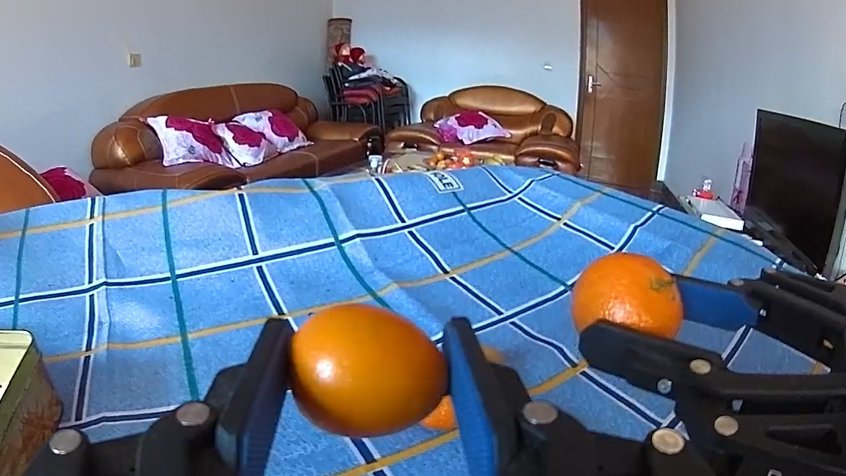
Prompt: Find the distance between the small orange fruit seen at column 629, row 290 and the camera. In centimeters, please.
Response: approximately 13.6 cm

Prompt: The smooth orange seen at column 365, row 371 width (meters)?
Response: approximately 0.037 m

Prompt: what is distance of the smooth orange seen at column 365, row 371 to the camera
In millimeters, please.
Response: approximately 95 mm

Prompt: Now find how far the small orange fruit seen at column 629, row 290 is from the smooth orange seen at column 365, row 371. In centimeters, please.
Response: approximately 10.3 cm

